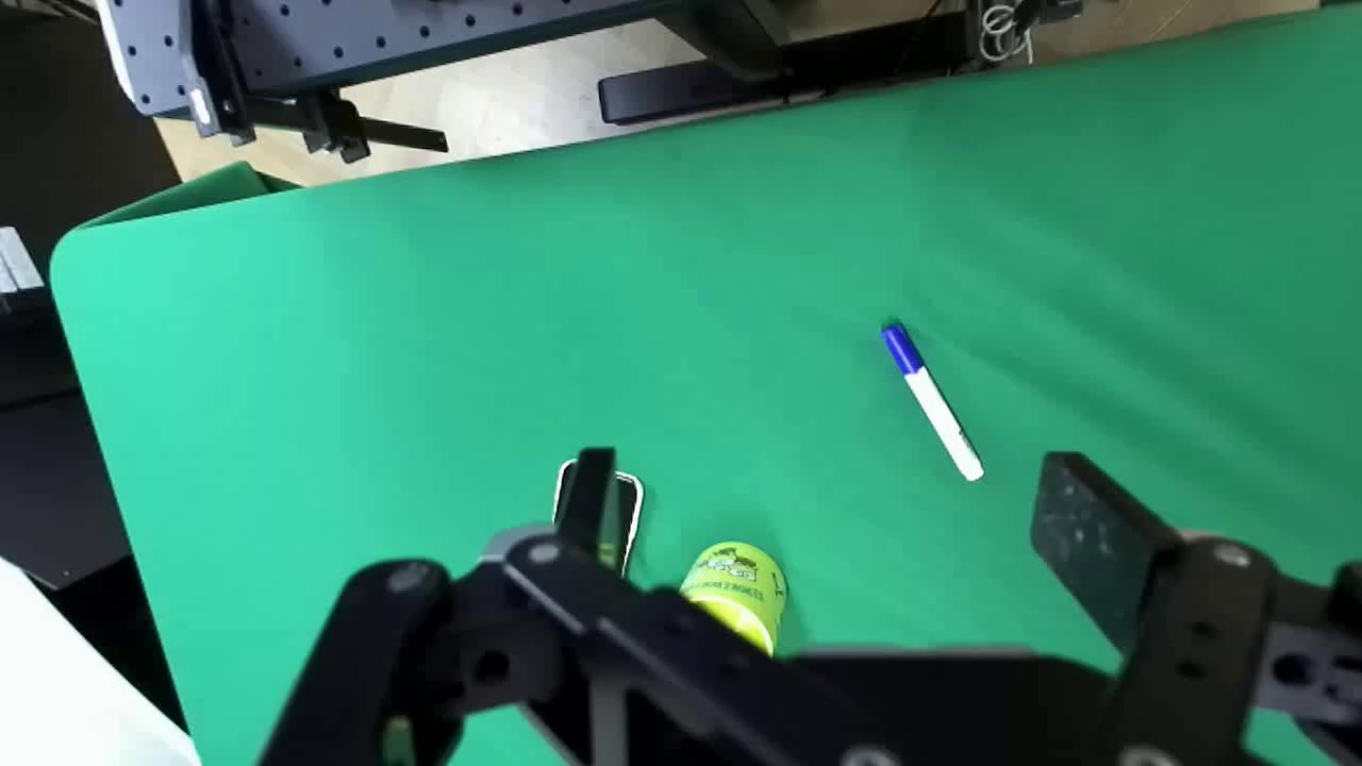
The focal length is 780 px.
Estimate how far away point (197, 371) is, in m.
0.737
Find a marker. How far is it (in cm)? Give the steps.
Pixel: (933, 405)
Edge pixels: (888, 324), (976, 479)
Apparent size = √((976 - 888)² + (479 - 324)²) = 178 px
Real size ≈ 13.4 cm
Depth = focal length · real size / apparent size = 780 · 13.4 / 178 = 58.7 cm
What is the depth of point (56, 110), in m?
1.549
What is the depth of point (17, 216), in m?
1.488
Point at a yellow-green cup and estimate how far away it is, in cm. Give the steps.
Pixel: (735, 581)
Edge pixels: (699, 557), (783, 614)
Apparent size = √((783 - 699)² + (614 - 557)²) = 102 px
Real size ≈ 7.9 cm
Depth = focal length · real size / apparent size = 780 · 7.9 / 102 = 60.4 cm
